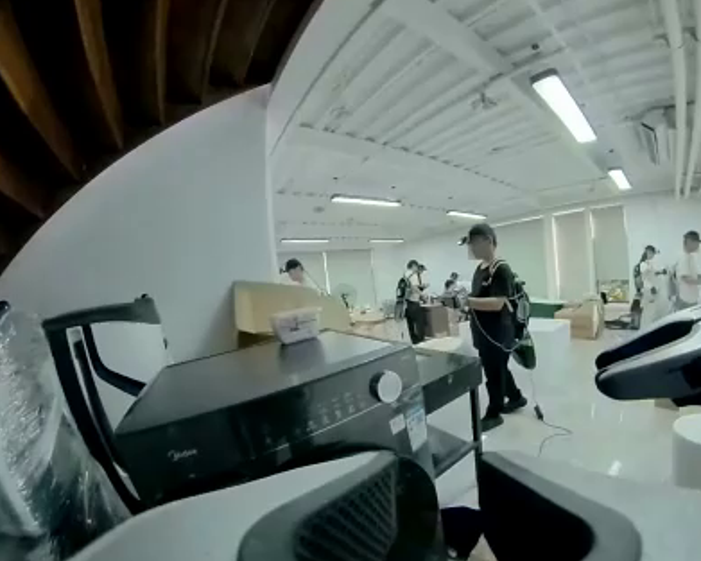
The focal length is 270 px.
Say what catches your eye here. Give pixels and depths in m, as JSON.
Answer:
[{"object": "machine", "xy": [280, 398], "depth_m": 0.445}]

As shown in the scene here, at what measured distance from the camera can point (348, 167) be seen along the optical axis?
379.5 centimetres

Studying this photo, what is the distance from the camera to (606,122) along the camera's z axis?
6.206ft

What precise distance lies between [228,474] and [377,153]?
3.38 m

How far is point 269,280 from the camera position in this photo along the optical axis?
193.2 centimetres

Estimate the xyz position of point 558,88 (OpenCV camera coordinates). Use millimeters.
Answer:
(1265, -1395, 1318)

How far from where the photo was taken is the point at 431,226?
16.590 feet

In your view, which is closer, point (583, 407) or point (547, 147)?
point (583, 407)

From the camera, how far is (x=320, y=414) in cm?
46.8

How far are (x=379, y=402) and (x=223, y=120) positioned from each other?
80.10 inches

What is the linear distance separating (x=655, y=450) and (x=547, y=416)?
36.82 inches

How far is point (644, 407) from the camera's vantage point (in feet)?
4.08

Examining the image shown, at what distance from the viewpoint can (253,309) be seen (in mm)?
1271

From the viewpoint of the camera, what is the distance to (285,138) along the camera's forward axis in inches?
98.40

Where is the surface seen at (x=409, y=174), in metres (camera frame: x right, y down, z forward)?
(0.833, -1.642, 4.050)

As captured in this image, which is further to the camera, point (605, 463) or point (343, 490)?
point (605, 463)

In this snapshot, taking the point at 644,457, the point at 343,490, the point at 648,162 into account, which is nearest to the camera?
the point at 343,490

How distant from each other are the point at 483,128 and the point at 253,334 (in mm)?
3030
